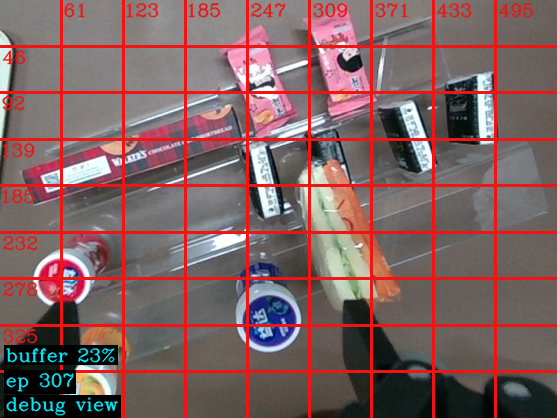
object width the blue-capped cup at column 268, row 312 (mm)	54
